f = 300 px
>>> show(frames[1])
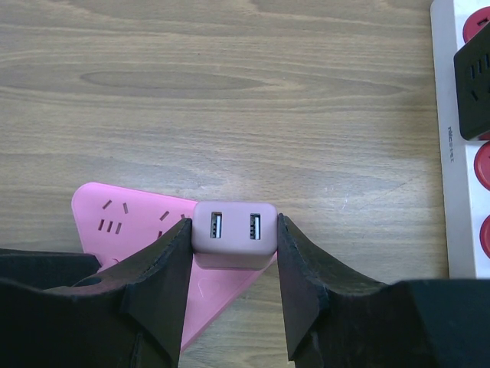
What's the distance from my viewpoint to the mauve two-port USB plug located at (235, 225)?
13.7 cm
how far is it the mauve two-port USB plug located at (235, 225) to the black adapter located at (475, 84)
16.1 cm
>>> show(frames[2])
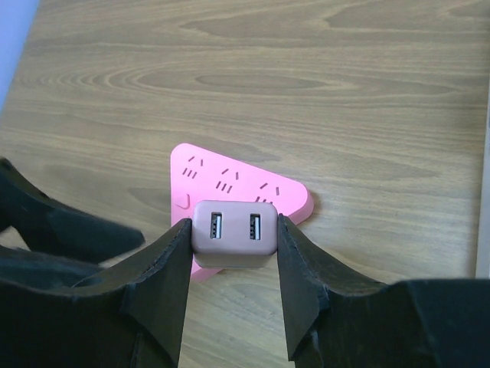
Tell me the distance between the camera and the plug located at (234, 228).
13.7 cm
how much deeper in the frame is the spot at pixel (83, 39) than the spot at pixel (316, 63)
16.8 cm
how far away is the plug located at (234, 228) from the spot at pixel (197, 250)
1.9 cm
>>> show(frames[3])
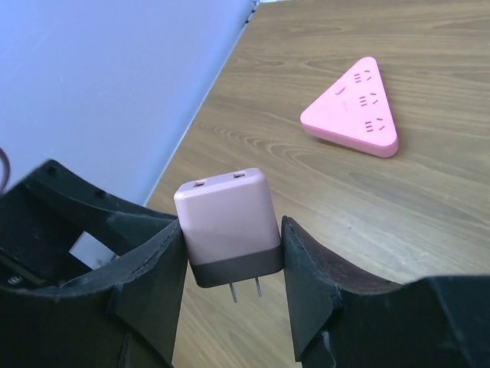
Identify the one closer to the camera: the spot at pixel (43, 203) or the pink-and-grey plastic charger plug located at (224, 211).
the pink-and-grey plastic charger plug located at (224, 211)
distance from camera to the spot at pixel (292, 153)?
48.3 cm
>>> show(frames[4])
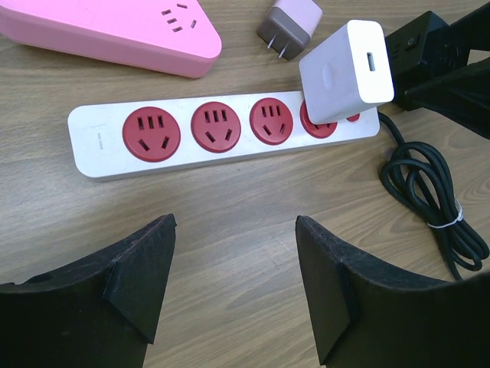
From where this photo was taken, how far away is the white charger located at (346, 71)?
19.3 cm
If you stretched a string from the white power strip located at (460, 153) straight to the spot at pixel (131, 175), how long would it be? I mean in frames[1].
23.7 cm
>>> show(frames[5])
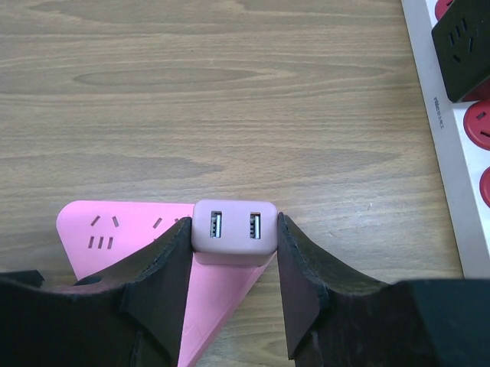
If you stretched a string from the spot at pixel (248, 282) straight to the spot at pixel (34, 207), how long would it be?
17.9 cm
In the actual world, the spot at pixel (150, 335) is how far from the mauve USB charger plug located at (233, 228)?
6.2 cm
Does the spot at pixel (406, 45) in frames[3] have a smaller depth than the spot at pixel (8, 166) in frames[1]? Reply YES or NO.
NO
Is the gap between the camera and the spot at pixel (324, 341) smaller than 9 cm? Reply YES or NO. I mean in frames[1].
YES
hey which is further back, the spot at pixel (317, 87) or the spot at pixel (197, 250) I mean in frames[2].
the spot at pixel (317, 87)
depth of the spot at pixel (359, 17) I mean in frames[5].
25.4 cm
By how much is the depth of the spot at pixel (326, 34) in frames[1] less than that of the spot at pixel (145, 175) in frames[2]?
12.0 cm
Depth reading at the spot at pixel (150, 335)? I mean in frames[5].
8.2 cm
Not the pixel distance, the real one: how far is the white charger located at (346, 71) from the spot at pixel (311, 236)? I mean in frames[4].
12.8 cm
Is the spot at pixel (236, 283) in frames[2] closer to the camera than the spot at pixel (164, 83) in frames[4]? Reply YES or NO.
NO
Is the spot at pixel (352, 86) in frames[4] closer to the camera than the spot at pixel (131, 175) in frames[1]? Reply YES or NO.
YES
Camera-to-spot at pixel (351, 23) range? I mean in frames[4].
18.7 cm
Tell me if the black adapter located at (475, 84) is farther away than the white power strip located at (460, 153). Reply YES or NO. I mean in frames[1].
NO
